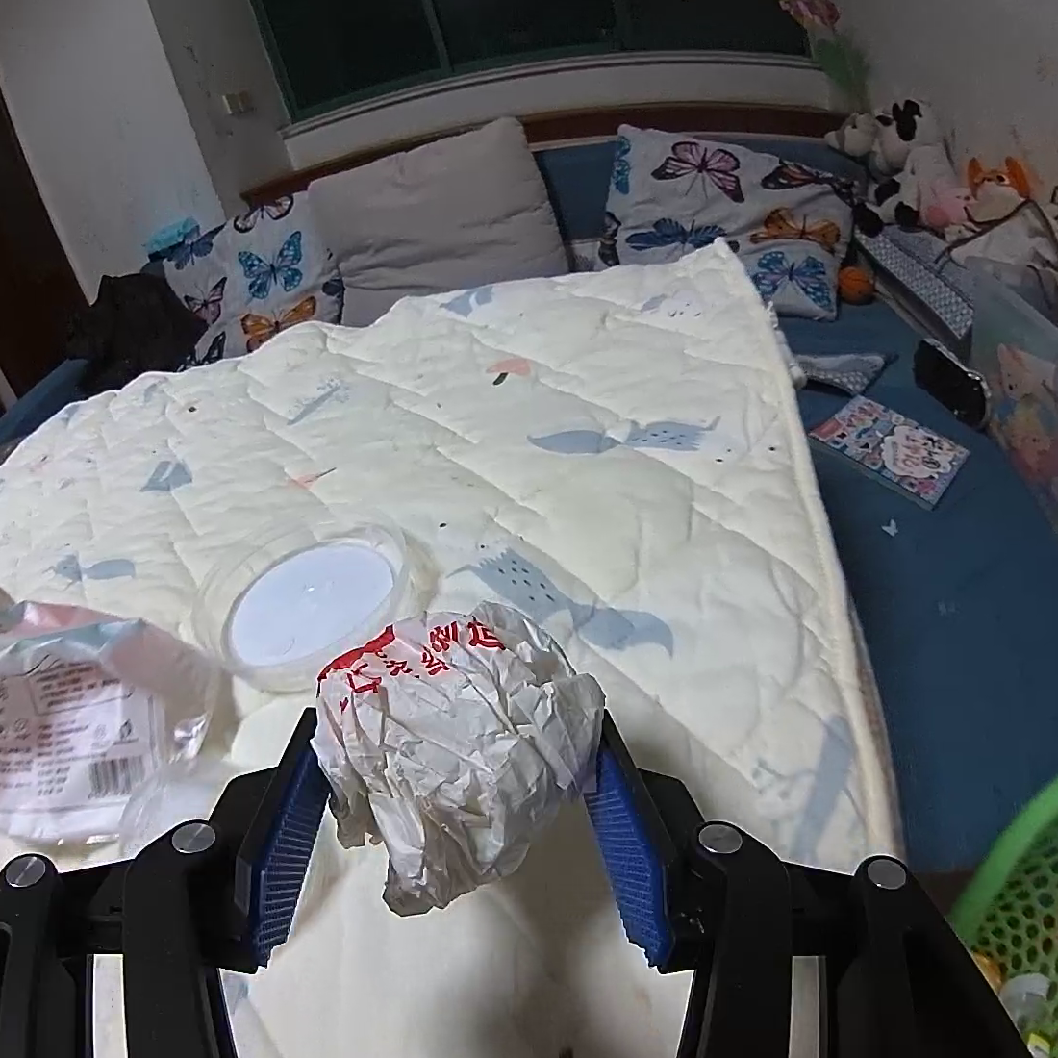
### I need the width of the white wrapper at (458, 731). In cm, please. Reply in plain English.
Just about 5.4 centimetres.

### I want to know how far the white wrapper at (458, 731) is from the camera. In cm, please. Reply in plain English.
10.3 centimetres from the camera.

